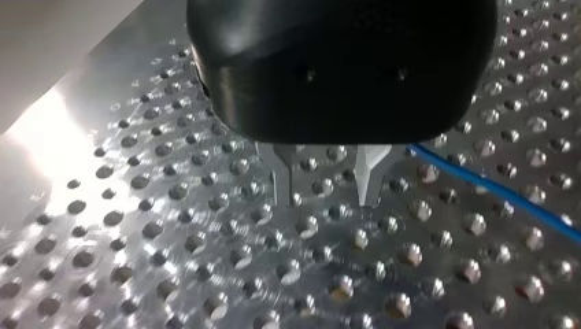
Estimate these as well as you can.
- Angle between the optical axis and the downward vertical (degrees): 41
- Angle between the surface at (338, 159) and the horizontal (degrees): 0
